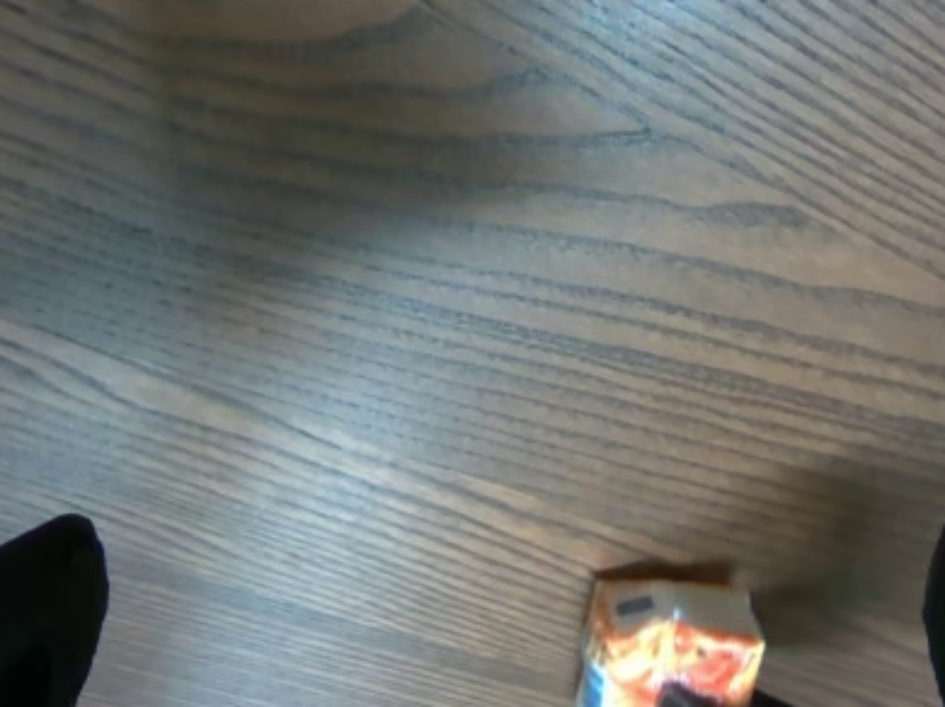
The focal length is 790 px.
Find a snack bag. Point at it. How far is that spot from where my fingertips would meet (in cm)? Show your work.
Where the fingertips would meet: pixel (494, 561), depth: about 9.5 cm
Snack bag: pixel (672, 633), depth: about 25.7 cm
Forward = object depth - fingertip depth = 25.7 - 9.5 = 16.2 cm
Right of the fingertips: about 5.7 cm
Down from the fingertips: about 8.1 cm
Straight-line distance = sqrt(forward^2 + right^2 + down^2) = sqrt(16.2^2 + 5.7^2 + 8.1^2) = 19.0 cm
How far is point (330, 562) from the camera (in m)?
0.258
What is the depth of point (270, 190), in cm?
20.1
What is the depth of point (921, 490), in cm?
27.0
